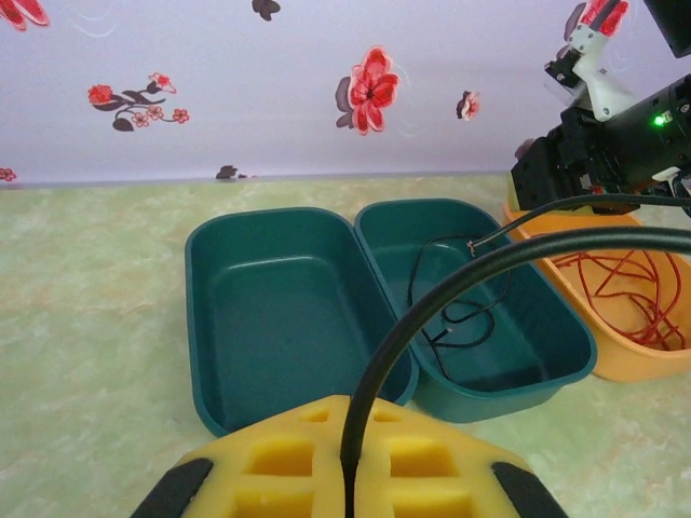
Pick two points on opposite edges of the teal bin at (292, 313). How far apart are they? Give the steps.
Actual span ≈ 16.6 cm
Edges: (189, 336), (375, 275)
Span in pixels = √((375 - 189)² + (336 - 275)²) = 196 px
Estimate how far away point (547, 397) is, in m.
0.35
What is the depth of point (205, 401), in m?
0.29
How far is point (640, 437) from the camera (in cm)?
36.3
